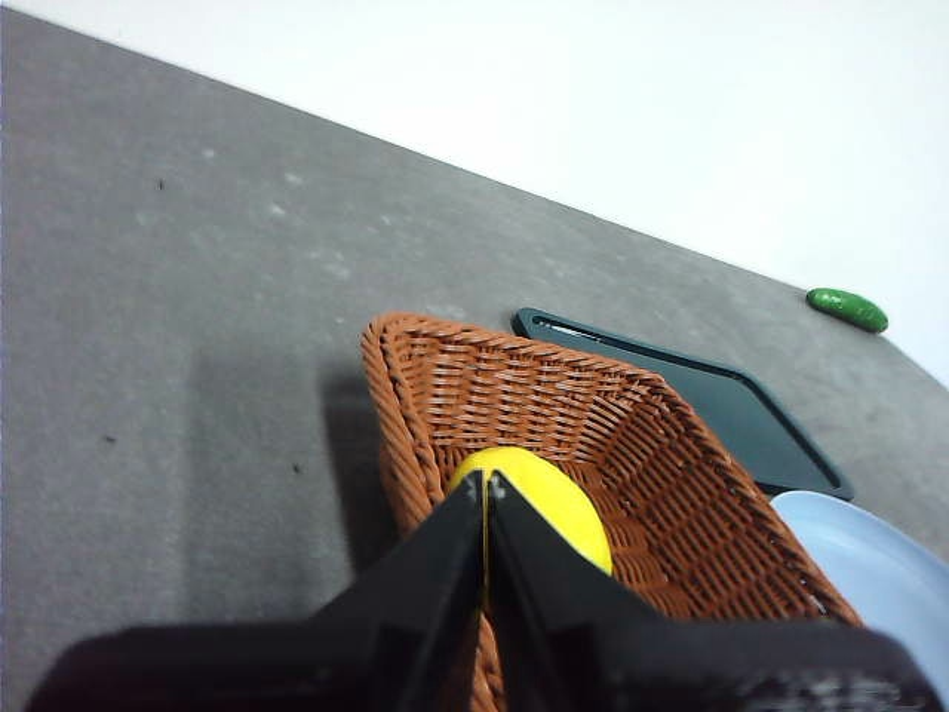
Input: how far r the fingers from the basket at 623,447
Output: about 26.4cm
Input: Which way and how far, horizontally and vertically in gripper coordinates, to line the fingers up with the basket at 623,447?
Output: 7.8cm to the right and 11.1cm down
